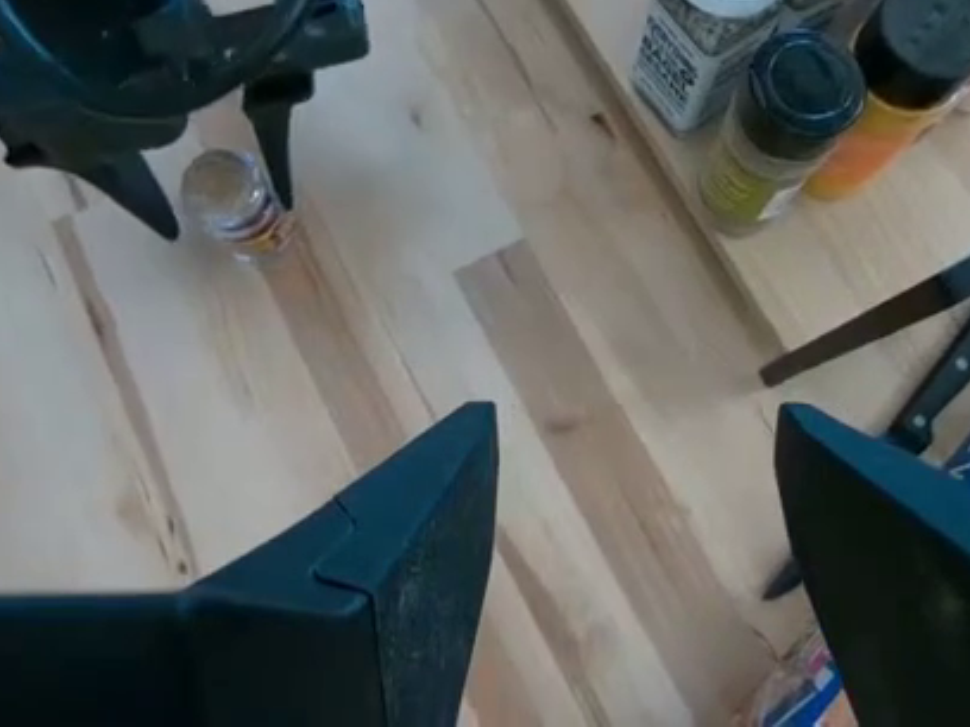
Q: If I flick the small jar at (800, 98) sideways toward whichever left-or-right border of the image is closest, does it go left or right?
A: Right.
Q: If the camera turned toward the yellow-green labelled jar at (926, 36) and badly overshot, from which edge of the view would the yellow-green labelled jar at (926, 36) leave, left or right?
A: Left.
